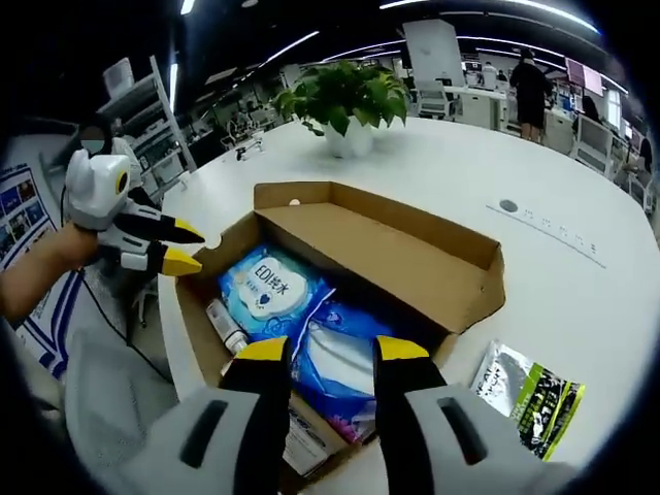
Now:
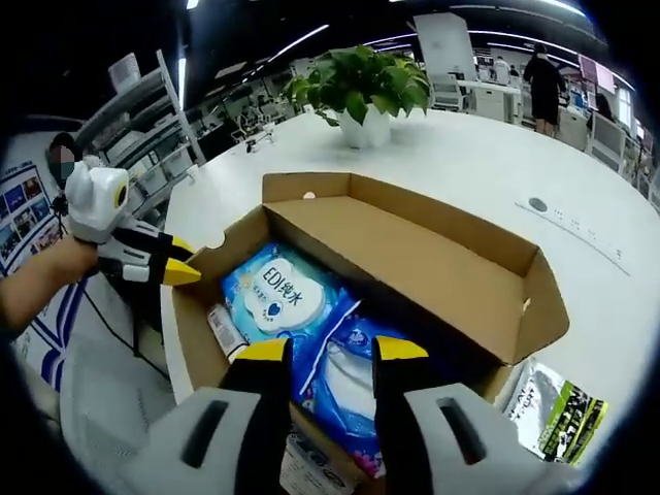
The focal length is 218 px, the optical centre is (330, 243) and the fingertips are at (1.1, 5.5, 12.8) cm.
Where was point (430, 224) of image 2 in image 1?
[402, 226]
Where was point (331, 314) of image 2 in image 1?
[312, 300]
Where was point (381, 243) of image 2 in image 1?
[354, 242]
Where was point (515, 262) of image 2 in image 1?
[478, 257]
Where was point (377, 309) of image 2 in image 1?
[349, 295]
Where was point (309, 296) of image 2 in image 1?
[294, 287]
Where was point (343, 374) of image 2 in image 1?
[323, 349]
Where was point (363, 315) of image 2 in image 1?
[338, 300]
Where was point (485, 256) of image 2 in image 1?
[450, 252]
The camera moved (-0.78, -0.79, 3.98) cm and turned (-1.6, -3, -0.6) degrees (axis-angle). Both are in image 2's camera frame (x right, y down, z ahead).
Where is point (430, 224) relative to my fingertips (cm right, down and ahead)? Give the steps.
Same point in image 1: (402, 226)
Lens distortion: too large to triangulate
Depth: about 25.4 cm
Right of the camera: about 12.6 cm
Down from the camera: about -2.5 cm
From the fingertips = (right, down, depth) - fingertips = (12.6, -2.5, 25.4) - (1.1, 5.5, 12.8) = (11.5, -8.0, 12.6) cm
If I closed now, would that point be between the fingertips? no
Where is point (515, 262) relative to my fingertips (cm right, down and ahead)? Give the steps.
Same point in image 1: (478, 257)
Lens distortion: too large to triangulate
Depth: about 17.3 cm
Right of the camera: about 20.1 cm
Down from the camera: about 2.0 cm
From the fingertips = (right, down, depth) - fingertips = (20.1, 2.0, 17.3) - (1.1, 5.5, 12.8) = (19.0, -3.5, 4.5) cm
If I closed now, would that point be between the fingertips? no
